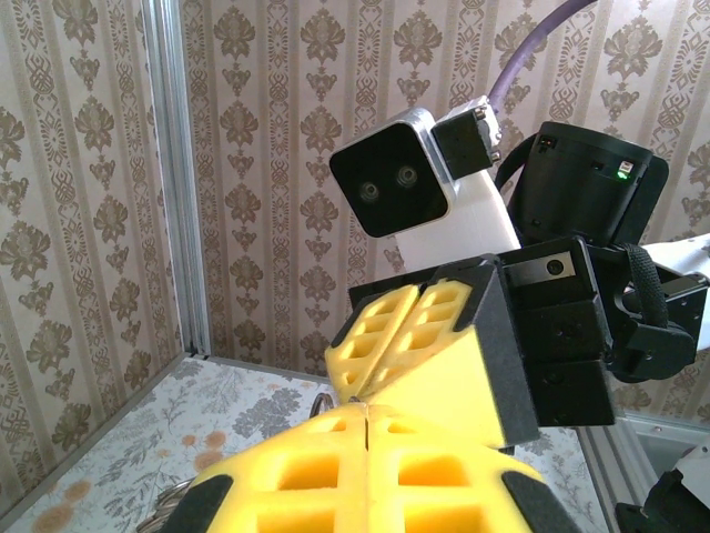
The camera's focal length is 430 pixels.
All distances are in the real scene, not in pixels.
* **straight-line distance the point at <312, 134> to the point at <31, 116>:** 366 millimeters
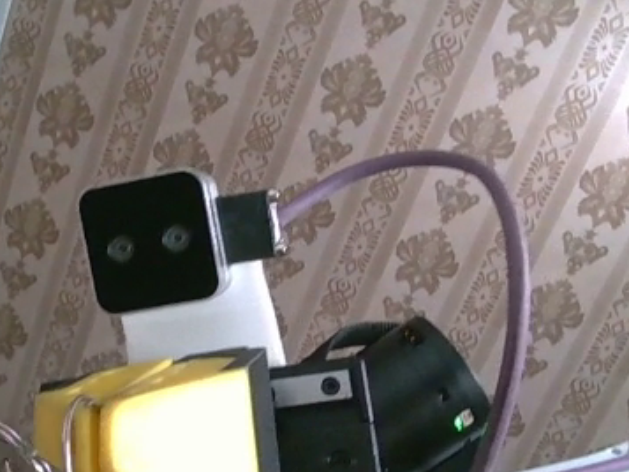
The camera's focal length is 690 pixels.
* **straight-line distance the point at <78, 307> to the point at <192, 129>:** 247 millimeters
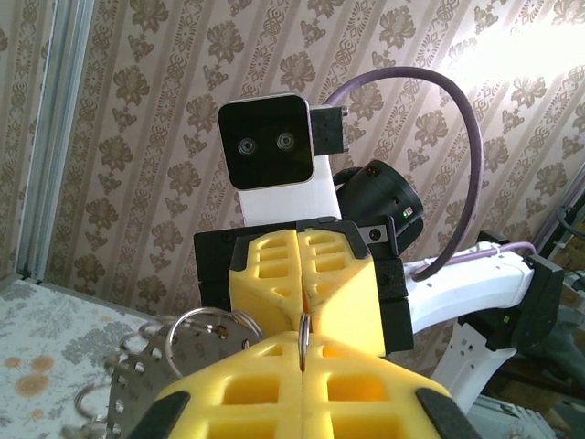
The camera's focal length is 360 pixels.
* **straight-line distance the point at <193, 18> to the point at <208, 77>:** 100 millimeters
